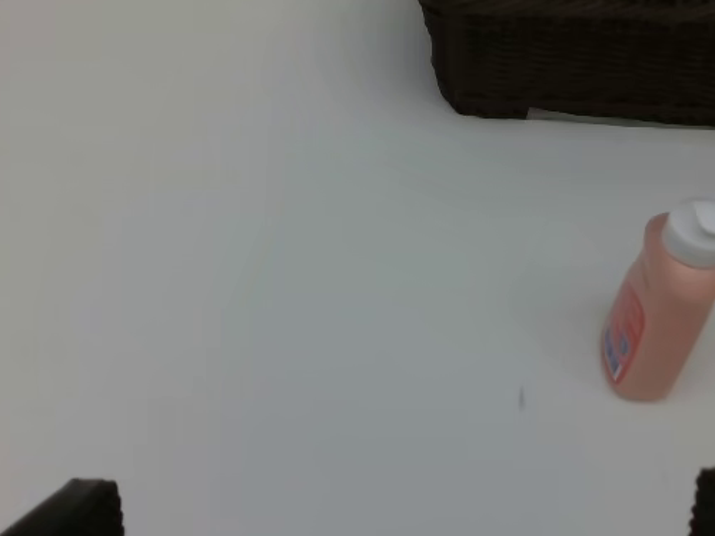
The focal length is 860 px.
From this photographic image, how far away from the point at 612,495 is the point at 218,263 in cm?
22.9

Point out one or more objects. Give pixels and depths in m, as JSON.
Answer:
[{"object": "dark brown basket", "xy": [605, 62], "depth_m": 0.479}, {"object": "pink white-capped bottle", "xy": [665, 306], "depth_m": 0.347}]

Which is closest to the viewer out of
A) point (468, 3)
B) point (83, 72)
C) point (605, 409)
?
point (605, 409)

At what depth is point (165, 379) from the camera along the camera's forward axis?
16.45 inches

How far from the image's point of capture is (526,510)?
37.4cm

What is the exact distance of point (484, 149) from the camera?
51.9cm

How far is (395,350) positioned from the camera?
16.83 inches

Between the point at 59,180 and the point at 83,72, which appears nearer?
the point at 59,180

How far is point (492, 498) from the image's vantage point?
14.88 inches

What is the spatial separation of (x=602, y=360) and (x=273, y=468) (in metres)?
0.167

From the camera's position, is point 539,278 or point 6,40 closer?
point 539,278

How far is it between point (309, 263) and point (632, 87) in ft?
0.694

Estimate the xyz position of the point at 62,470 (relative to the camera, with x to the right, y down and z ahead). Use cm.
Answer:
(-13.0, 9.0, 38.8)

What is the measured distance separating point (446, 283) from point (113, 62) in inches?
10.66

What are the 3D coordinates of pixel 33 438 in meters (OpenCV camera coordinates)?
(-0.146, 0.077, 0.398)

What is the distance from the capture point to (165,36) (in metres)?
0.584

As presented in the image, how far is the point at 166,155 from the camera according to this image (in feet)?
1.689

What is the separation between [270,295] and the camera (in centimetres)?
45.0
